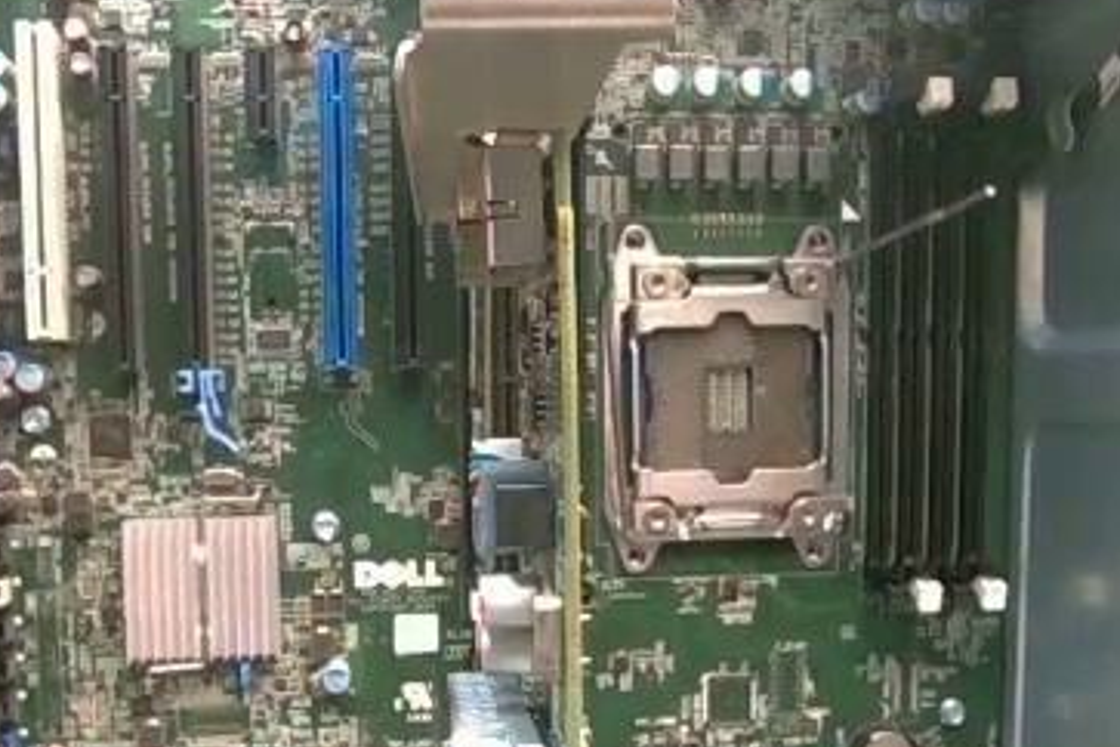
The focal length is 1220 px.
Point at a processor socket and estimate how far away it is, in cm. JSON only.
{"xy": [726, 350], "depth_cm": 36.3}
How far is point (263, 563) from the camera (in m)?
0.354
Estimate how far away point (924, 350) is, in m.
0.369
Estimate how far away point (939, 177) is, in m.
0.364
